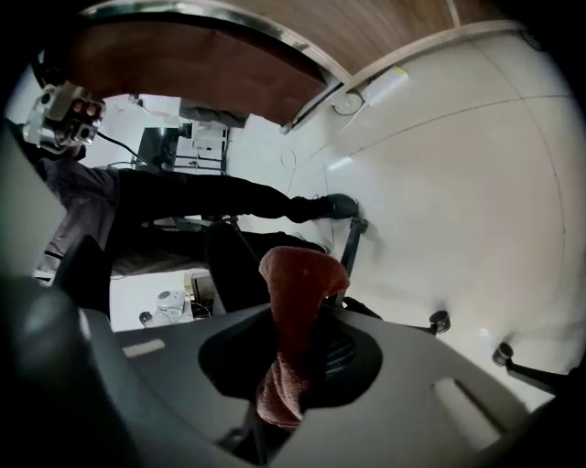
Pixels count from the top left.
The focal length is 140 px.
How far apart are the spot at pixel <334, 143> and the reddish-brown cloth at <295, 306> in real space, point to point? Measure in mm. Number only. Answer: 700
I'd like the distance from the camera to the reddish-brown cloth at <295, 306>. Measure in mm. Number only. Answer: 79
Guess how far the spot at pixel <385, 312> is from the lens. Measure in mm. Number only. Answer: 440
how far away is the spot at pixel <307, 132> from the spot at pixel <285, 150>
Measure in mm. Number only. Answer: 240
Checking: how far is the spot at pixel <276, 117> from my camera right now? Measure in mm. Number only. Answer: 440
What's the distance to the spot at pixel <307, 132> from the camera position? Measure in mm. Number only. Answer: 699
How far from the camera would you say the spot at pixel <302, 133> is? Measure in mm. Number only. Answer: 731
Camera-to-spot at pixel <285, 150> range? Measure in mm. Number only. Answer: 894
